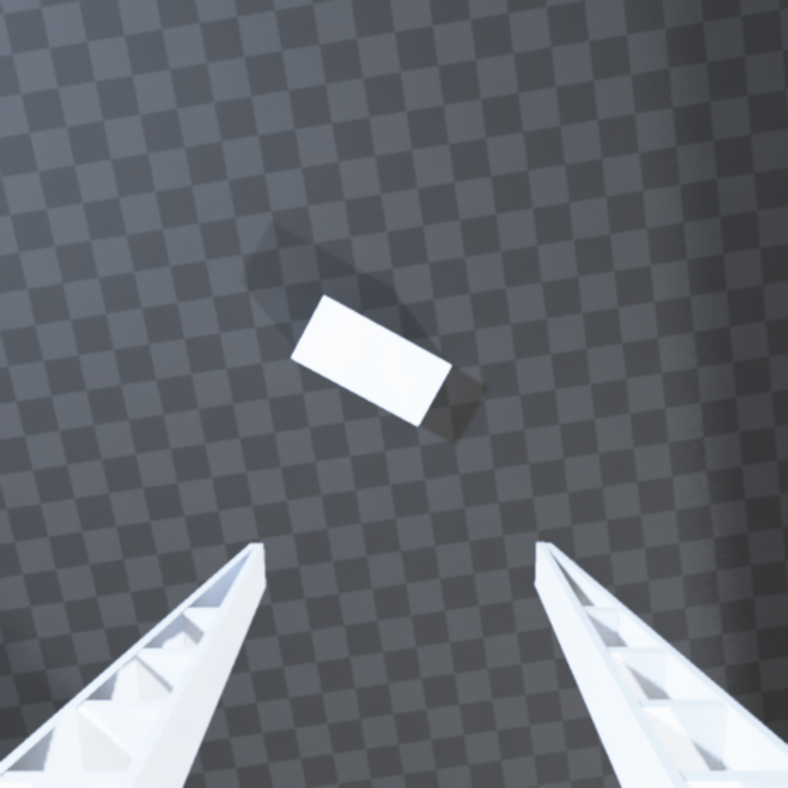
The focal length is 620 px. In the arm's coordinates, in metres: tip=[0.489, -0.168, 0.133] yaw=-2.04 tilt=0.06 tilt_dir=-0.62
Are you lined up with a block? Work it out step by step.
Block: at (370, 360)
Going straight down, the gripper lands at: (396, 441)
Error right in the picture: about -0.011 m
Error up in the picture: about 0.037 m
Picture right, in the arm's axes = (cos(yaw), sin(yaw)) = (cos(-2.04), sin(-2.04)) = (-0.452, -0.892)
Picture up, in the arm's axes = (-sin(yaw), cos(yaw)) = (0.892, -0.452)
Move = error right * picture right + error up * picture up = -0.011 * (-0.452, -0.892) + 0.037 * (0.892, -0.452) = (0.038, -0.007) m
Target = tip + move = (0.489, -0.168) + (0.038, -0.007) = (0.527, -0.175) m
Length of the move = sqrt(0.038^2 + (-0.007)^2) = 0.039 m
Lined up (within 0.02 m)? 0.039 >= 0.02, so no
